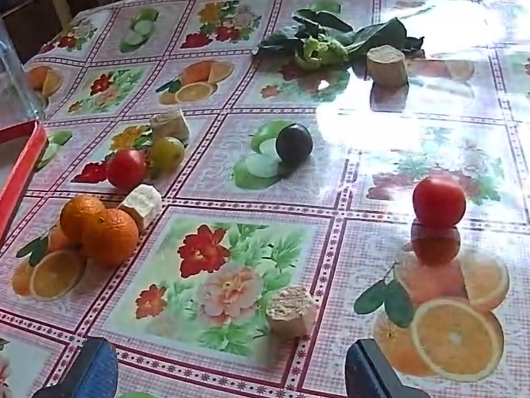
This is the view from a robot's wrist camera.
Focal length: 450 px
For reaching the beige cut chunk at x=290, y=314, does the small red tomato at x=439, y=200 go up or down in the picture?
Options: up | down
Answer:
down
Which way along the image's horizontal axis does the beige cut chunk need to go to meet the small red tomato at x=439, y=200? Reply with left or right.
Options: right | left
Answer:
right
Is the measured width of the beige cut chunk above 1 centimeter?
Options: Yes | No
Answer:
Yes
